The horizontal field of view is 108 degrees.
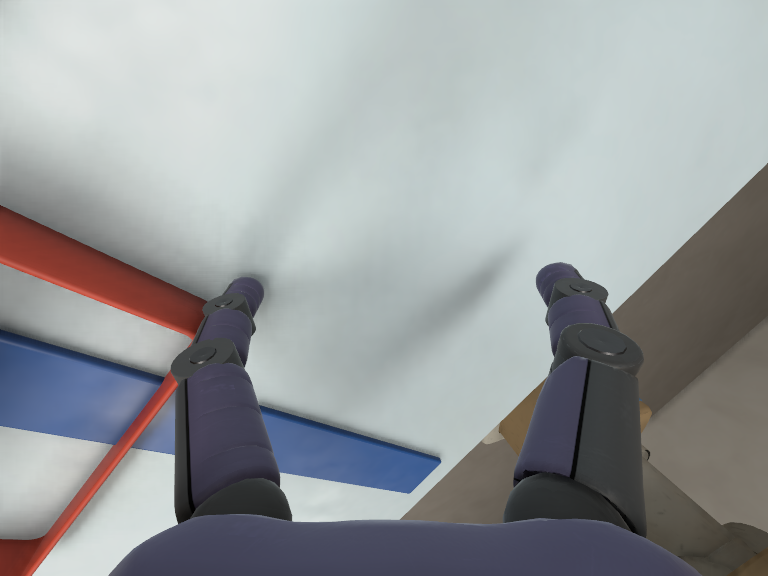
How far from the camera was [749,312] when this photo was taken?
7.920 ft

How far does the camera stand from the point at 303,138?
0.124m

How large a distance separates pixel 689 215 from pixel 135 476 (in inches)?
17.84

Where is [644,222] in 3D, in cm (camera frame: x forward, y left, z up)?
(22.2, -20.5, 5.2)

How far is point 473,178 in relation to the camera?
0.521ft

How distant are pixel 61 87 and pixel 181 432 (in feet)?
0.406

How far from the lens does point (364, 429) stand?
226 mm

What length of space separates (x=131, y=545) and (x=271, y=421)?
146mm

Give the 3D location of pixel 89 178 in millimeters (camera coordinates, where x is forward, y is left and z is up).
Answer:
(108, 113, 42)

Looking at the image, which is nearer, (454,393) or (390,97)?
(390,97)

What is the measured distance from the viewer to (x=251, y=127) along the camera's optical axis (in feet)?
0.384

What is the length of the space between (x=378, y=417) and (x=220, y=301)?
0.160m

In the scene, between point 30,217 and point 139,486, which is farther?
point 139,486

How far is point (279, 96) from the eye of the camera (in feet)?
0.378

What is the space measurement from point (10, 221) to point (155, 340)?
6.8 centimetres

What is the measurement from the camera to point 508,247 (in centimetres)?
18.9

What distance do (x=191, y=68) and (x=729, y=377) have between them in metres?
4.148

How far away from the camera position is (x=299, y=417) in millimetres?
195

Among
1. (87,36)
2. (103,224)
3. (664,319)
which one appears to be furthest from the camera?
(664,319)

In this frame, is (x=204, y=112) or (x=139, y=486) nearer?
(x=204, y=112)

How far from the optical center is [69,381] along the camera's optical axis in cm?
13.3

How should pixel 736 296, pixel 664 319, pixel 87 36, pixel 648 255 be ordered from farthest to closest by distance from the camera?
pixel 736 296 > pixel 664 319 > pixel 648 255 > pixel 87 36

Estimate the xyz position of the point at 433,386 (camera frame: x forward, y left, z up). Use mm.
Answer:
(229, -40, -80)
